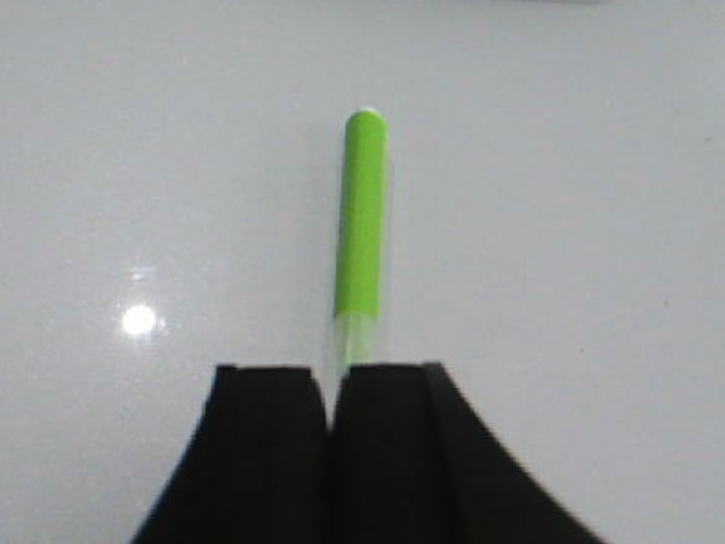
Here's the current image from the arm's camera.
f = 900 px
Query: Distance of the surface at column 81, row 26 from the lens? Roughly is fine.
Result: 40 cm
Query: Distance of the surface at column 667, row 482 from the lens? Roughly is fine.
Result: 29 cm
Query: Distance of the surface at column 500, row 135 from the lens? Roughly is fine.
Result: 37 cm
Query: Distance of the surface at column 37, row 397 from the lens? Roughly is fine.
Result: 30 cm
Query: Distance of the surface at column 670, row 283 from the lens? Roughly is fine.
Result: 33 cm
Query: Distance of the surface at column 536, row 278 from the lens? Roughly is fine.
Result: 33 cm
